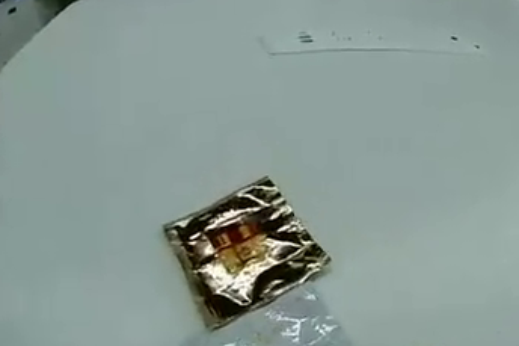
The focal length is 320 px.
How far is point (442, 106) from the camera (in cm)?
22.6
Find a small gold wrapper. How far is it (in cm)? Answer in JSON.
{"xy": [245, 250], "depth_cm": 15.5}
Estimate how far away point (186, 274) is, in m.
0.149
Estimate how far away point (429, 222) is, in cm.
16.2
